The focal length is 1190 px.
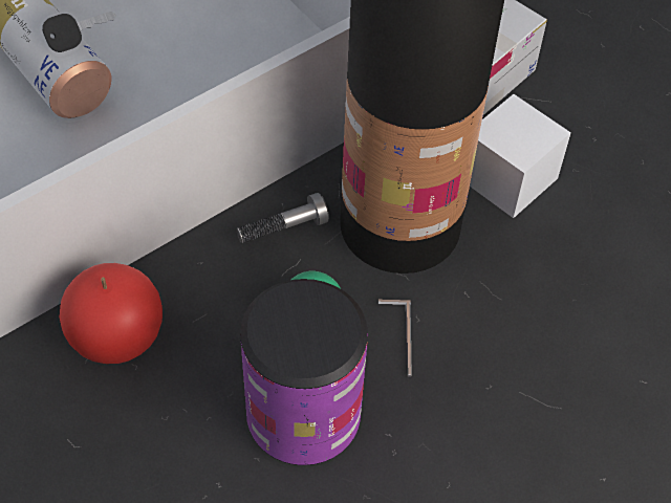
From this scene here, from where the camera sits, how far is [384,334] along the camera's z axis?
81.2 centimetres

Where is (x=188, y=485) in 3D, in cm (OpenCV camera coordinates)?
(-9.3, 14.7, 74.5)

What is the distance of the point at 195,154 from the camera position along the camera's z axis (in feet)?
2.62

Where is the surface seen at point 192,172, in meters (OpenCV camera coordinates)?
(-0.098, -0.054, 0.812)

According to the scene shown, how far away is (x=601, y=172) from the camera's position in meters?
0.90

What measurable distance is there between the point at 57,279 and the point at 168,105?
0.628ft

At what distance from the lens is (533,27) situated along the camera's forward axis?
2.971 feet

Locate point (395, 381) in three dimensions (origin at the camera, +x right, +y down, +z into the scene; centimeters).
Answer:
(4.0, 8.7, 79.2)

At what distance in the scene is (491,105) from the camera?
3.047 feet

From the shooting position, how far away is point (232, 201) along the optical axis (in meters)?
0.87

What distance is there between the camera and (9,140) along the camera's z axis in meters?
0.90

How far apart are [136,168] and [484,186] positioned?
26.0 cm

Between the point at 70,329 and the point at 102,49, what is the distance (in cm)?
29.2

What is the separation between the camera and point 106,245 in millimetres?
807

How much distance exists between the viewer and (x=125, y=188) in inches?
30.57

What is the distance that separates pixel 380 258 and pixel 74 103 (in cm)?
26.4
